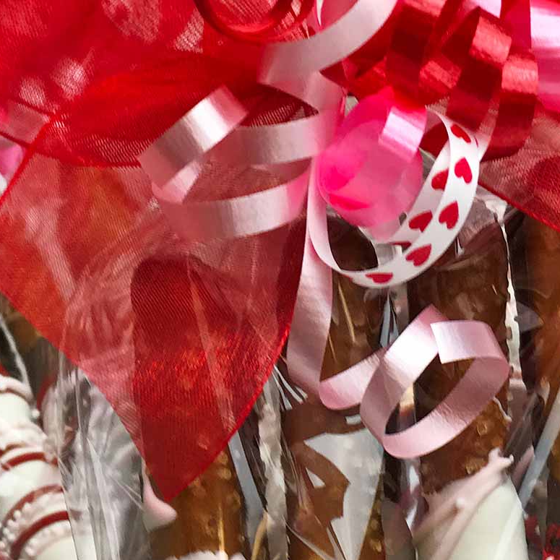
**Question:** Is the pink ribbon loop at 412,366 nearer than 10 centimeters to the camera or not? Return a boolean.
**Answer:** False

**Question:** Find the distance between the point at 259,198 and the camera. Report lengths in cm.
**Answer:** 21 centimeters.

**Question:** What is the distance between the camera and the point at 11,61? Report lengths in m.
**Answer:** 0.21 meters.

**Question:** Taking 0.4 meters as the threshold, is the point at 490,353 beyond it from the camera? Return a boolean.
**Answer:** False

